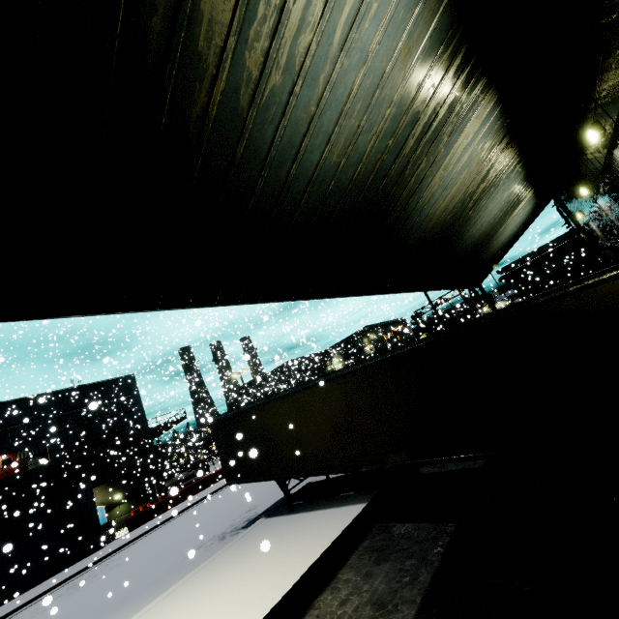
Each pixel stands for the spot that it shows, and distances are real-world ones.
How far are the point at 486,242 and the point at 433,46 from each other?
38.3ft

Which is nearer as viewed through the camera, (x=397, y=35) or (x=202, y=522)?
(x=397, y=35)

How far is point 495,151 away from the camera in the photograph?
8633 millimetres

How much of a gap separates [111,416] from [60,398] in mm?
5142

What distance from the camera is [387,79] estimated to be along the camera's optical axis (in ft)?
15.0

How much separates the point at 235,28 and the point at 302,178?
1.98 metres

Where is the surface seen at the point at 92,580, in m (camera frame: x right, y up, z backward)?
(-11.07, -13.83, -15.77)

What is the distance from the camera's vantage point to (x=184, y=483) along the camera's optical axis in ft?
127

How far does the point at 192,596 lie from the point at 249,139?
1058 cm

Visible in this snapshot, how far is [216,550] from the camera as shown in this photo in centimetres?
1152

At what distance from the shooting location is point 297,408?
10203 mm

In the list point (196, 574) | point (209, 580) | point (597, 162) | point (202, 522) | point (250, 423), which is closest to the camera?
point (597, 162)

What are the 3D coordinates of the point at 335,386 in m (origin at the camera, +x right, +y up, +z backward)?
(0.76, -2.27, -9.15)

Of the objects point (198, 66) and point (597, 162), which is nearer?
point (198, 66)

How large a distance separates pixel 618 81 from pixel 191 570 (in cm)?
1631

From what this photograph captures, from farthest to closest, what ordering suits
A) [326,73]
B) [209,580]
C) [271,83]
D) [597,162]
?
[209,580] → [597,162] → [326,73] → [271,83]

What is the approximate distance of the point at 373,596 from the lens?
5914mm

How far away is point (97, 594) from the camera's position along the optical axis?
13062 millimetres

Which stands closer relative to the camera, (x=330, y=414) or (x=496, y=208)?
(x=330, y=414)

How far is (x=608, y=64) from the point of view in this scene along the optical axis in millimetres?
4453

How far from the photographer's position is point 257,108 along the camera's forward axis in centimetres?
361

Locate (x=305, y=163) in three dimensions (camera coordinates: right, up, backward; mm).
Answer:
(-64, 2155, -4582)

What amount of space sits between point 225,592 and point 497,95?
12988 mm
